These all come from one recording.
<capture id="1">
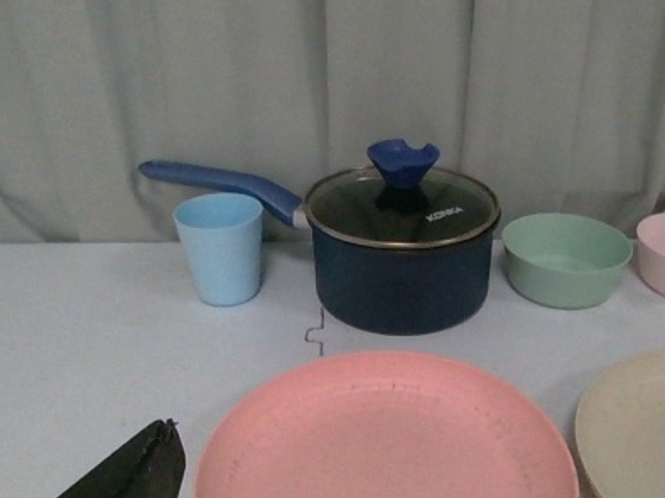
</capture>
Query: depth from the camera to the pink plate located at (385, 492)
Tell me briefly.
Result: About 0.415 m.
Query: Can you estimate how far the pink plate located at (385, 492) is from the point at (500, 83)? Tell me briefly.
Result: Roughly 0.370 m.
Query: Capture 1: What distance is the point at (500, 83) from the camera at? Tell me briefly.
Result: The camera is 0.598 m from the point at (500, 83).
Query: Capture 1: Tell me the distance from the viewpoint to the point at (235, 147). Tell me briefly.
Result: Approximately 0.645 m.
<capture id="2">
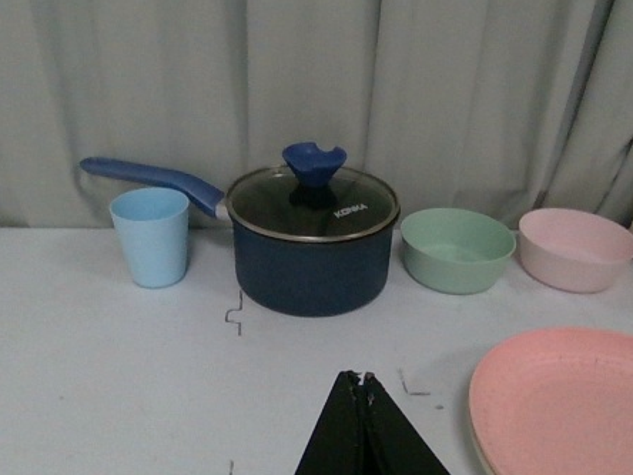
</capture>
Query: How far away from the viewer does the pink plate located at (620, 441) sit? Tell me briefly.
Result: The depth is 0.409 m.
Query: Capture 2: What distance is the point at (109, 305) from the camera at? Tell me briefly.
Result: Approximately 0.544 m.
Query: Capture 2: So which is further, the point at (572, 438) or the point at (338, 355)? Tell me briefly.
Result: The point at (338, 355).
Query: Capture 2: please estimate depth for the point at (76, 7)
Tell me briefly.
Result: Depth: 0.525 m.
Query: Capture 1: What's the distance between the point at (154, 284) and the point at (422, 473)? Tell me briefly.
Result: About 0.340 m apart.
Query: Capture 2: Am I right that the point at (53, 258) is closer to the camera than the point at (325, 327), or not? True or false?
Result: false
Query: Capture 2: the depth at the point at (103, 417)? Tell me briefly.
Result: Roughly 0.424 m from the viewpoint.
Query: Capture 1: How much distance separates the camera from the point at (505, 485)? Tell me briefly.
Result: 0.414 m, roughly.
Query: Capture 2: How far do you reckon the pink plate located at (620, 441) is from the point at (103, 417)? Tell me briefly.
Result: About 0.382 m, straight-line.
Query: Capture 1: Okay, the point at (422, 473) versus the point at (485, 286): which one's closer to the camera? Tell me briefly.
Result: I'd say the point at (422, 473).
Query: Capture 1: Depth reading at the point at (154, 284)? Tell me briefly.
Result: Its depth is about 0.655 m.
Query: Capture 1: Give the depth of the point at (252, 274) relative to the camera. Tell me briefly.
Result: Around 0.615 m.
